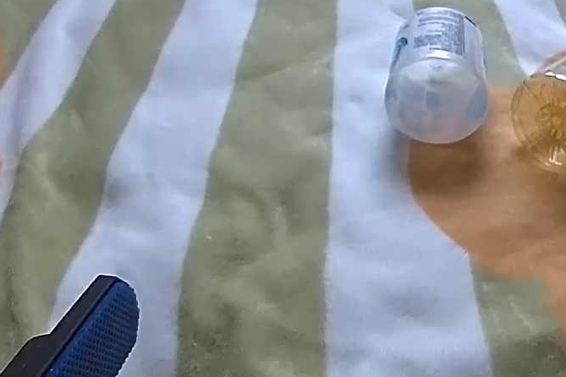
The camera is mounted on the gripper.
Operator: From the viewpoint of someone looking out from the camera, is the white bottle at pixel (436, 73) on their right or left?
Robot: Right.
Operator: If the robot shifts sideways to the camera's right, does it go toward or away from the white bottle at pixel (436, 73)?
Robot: Toward.
